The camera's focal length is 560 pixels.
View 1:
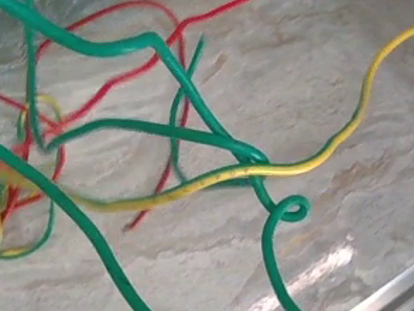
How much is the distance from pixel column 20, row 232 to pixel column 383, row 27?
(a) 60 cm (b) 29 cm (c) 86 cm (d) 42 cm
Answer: (b)
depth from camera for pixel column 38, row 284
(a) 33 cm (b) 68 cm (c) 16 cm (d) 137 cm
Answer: (a)
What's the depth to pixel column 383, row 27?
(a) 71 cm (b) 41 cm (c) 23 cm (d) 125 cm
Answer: (b)
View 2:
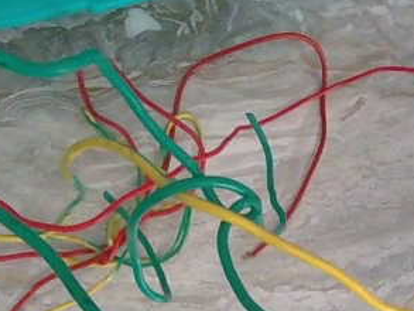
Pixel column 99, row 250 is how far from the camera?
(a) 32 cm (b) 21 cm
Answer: (a)
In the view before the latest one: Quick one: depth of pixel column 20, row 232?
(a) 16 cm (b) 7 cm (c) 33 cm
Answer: (c)
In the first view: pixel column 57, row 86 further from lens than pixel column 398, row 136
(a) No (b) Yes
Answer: (a)
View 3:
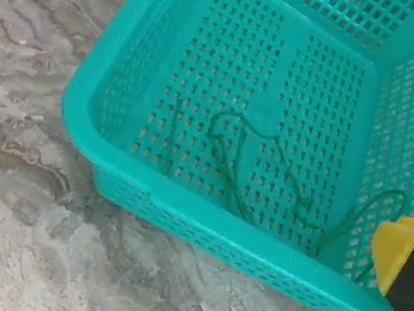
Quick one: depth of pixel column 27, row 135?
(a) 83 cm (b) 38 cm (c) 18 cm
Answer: (b)
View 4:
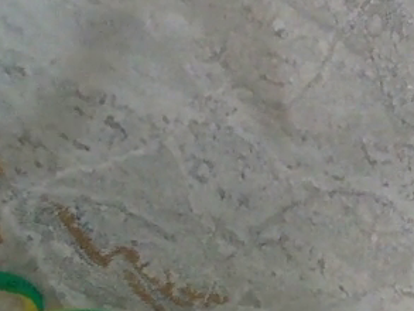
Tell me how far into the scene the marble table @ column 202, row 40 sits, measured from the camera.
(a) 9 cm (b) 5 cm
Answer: (a)
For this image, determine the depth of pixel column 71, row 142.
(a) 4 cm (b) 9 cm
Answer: (b)
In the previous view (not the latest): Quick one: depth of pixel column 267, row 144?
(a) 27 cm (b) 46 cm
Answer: (b)
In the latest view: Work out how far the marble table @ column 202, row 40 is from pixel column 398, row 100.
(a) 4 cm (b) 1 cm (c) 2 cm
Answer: (a)
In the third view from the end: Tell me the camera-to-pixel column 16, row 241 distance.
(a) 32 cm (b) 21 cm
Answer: (a)
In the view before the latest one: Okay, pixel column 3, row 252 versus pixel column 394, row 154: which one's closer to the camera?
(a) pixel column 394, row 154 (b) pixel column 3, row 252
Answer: (b)
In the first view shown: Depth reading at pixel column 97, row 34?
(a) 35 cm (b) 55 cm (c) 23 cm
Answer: (a)
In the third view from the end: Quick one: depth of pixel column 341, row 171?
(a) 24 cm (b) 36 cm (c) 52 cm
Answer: (b)
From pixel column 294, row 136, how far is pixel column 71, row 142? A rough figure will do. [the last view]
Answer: 4 cm
